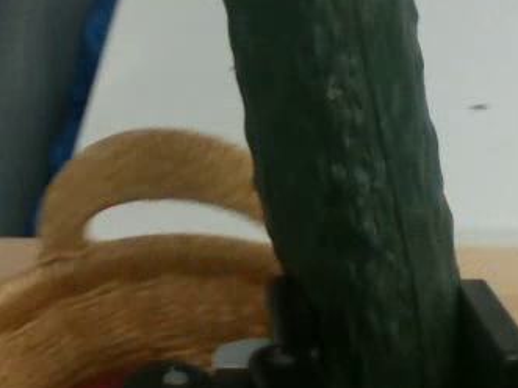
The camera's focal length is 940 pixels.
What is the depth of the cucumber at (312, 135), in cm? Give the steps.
True size: about 3.0 cm
Edges: (249, 145), (428, 117)
Apparent size = sqrt((428 - 249)^2 + (145 - 117)^2) = 181 px
Distance = focal length * true size / apparent size = 940 * 3.0 / 181 = 15.6 cm
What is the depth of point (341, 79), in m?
0.15
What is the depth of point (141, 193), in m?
0.32
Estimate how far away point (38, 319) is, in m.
0.36
